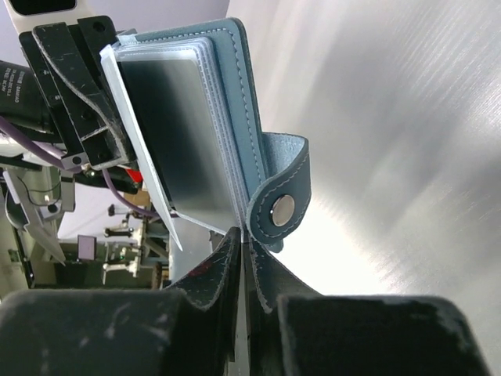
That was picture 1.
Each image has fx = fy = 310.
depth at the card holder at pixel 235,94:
11 cm.
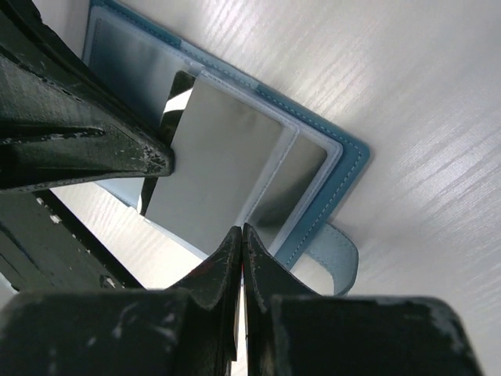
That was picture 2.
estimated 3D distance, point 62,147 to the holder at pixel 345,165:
13 cm.
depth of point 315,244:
15 cm.
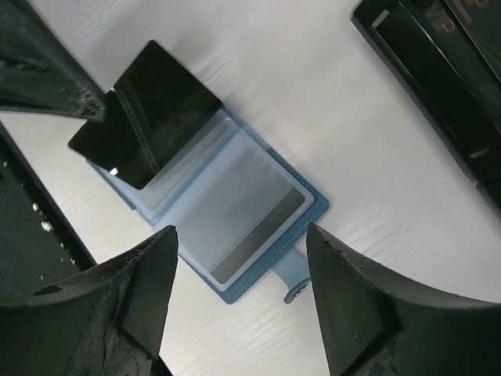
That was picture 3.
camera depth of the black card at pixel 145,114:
18 cm.
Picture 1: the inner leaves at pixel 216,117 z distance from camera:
12 cm.
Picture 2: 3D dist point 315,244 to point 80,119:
12 cm.
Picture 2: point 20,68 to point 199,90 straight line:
7 cm.
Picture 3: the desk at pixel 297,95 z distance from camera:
21 cm.
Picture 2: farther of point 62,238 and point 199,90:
Point 62,238.
